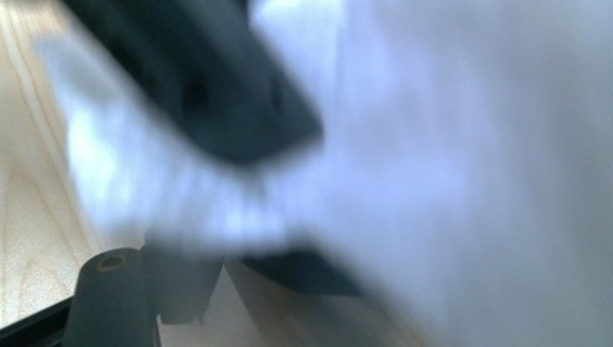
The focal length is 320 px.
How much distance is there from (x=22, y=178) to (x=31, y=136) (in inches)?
0.81

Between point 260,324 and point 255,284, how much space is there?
0.012 metres

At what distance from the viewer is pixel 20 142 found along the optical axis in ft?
0.417

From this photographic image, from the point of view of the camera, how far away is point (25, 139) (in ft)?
0.419

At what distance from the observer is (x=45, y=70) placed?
0.148 m

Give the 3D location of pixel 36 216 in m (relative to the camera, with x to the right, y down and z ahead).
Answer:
(-0.095, 0.015, 0.110)

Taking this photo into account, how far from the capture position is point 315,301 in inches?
3.74

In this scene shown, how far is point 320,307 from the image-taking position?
0.094 metres

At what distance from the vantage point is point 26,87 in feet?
0.469

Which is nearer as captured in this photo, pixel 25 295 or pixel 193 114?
pixel 193 114

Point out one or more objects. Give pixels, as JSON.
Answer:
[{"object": "wipe", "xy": [470, 145]}]

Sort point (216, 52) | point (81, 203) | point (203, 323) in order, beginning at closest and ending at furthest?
point (216, 52)
point (203, 323)
point (81, 203)

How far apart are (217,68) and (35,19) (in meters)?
0.203

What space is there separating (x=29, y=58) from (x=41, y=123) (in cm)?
4.7

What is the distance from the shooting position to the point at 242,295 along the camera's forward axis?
0.096 metres

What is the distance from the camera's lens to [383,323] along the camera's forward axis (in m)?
0.092

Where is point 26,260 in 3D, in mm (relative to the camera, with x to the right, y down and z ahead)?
(-92, 29, 102)

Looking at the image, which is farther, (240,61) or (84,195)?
(84,195)
